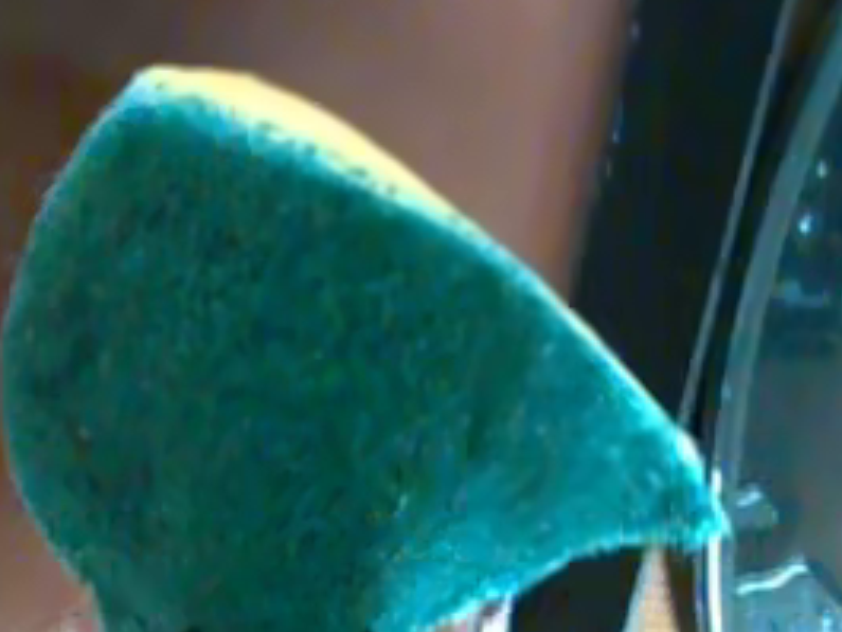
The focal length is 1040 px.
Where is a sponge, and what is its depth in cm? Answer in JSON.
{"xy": [332, 433], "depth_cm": 8.8}
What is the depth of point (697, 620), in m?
0.239
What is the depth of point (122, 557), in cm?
9.8
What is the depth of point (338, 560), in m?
0.088
